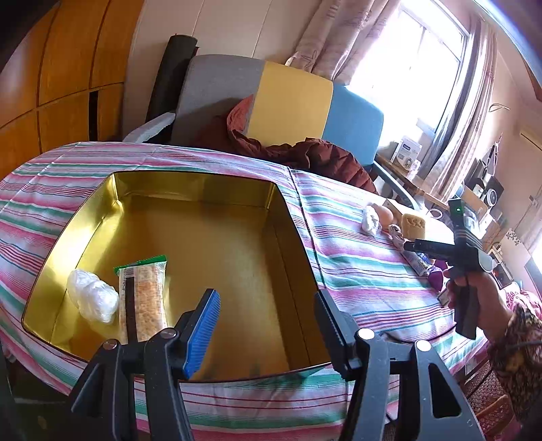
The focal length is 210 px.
- Pixel column 266, row 405 nearer to the lens than pixel column 402, row 219? Return a boolean.
- True
- What's the depth to pixel column 111, row 298? Measure in inches.
- 5.5 inches
- I'd like the distance from the camera to pixel column 230, row 125. Measure in inches.
- 28.4 inches
- I want to know how far pixel column 328, row 303 is from the camera. Measure in inches.
- 3.9 inches
- So how far away from us is pixel column 371, row 223 in this picture? Measure in inches.
- 15.1 inches
